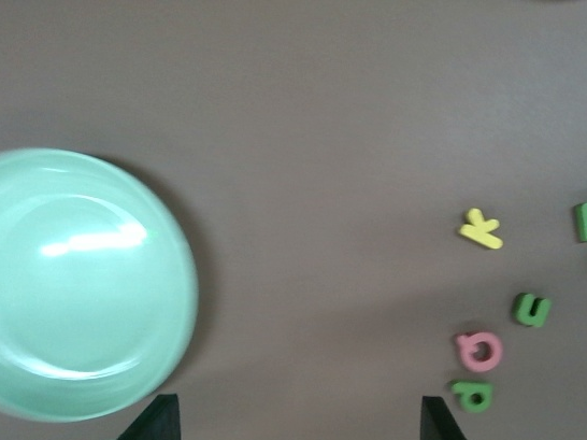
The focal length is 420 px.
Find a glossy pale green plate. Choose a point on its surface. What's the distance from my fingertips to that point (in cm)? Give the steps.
Where the fingertips would meet: pixel (299, 420), depth ≈ 16.4 cm
Glossy pale green plate: pixel (89, 289), depth ≈ 32.1 cm
Forward = object depth - fingertip depth = 32.1 - 16.4 = 15.7 cm
Right of the fingertips ≈ -17.3 cm
Down from the fingertips ≈ -4.1 cm
Total distance = √(forward² + right² + down²) = √(15.7² + (-17.3)² + (-4.1)²) = 23.7 cm
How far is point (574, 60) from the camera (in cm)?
31.9
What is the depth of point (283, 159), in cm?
32.0
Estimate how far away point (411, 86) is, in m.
0.317
